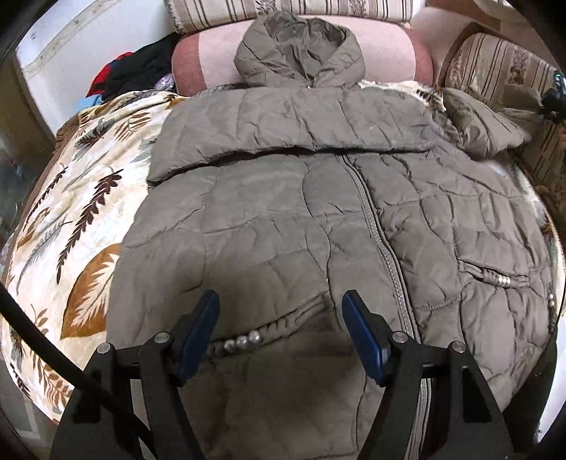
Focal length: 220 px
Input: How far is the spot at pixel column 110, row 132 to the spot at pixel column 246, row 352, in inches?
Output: approx 24.0 inches
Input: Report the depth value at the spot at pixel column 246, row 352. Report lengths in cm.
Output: Roughly 13.3 centimeters.
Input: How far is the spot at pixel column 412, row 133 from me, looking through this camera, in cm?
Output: I'd say 24.6 centimeters.
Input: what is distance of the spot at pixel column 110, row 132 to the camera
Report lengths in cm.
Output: It's 38.8 centimeters away.
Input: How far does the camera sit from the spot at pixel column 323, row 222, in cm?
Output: Roughly 18.1 centimeters.
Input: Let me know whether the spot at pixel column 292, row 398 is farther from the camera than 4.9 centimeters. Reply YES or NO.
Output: YES
